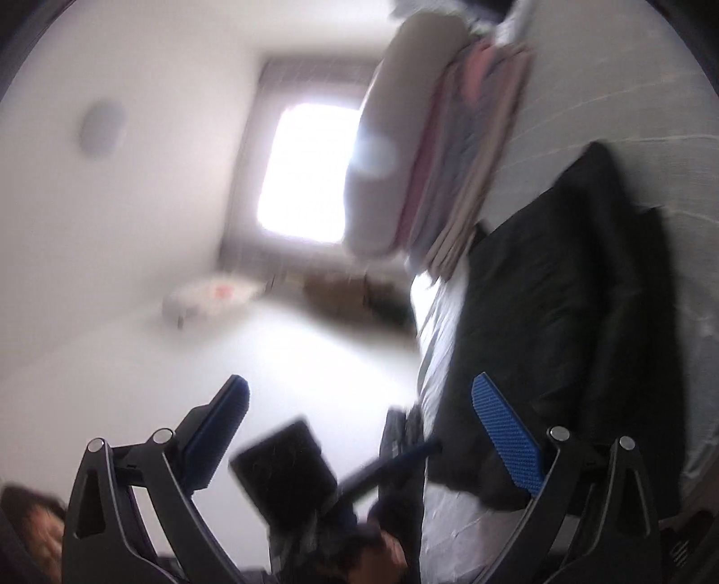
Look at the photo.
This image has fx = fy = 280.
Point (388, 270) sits 2.93 metres from the camera.
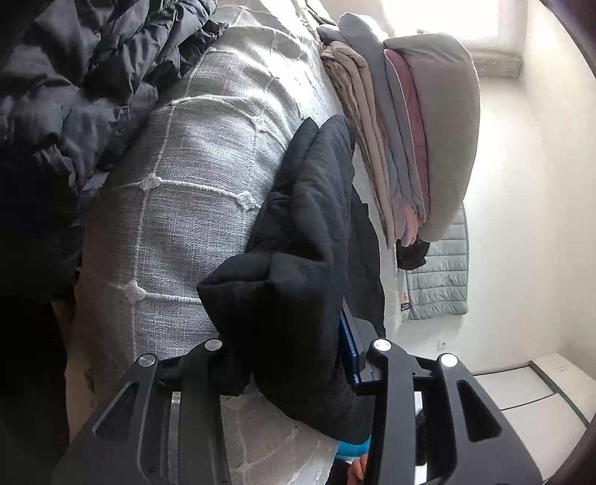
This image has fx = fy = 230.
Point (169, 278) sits 0.13 metres from the camera.
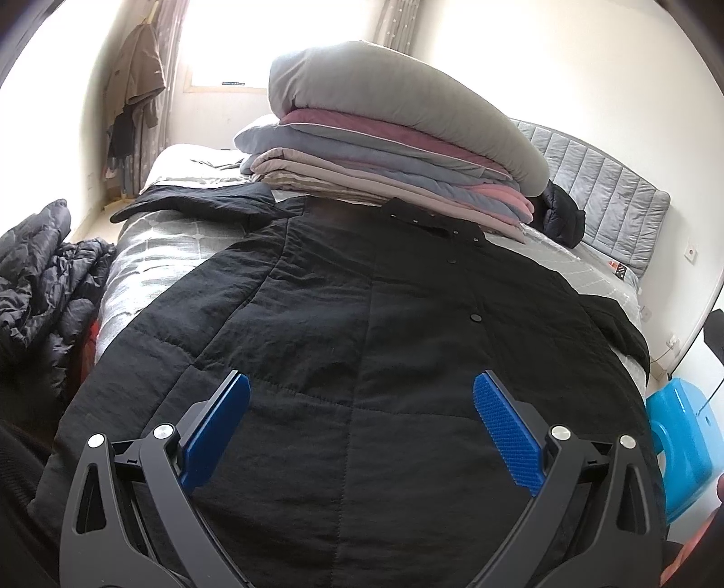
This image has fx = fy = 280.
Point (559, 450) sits 0.05 metres from the camera.
